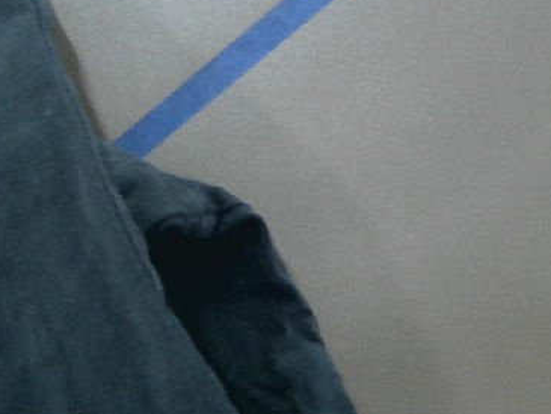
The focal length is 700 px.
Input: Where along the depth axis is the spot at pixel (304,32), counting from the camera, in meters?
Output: around 0.202 meters
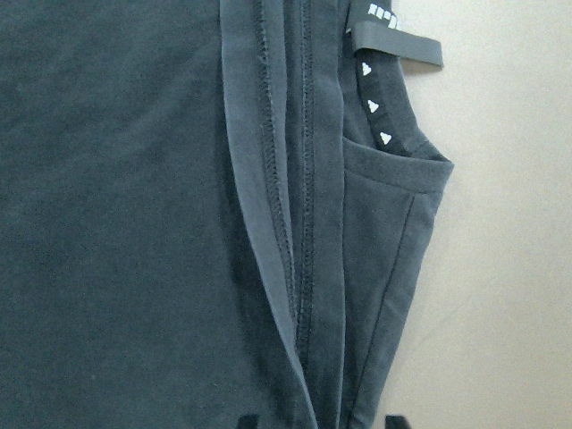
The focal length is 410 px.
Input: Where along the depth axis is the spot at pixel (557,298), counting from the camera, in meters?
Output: around 0.218 meters
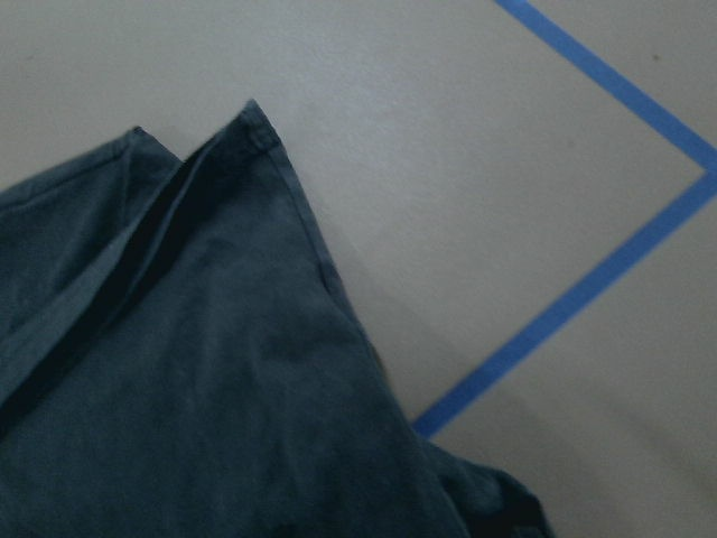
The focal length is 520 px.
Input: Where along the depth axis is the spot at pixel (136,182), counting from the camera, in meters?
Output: around 0.273 meters
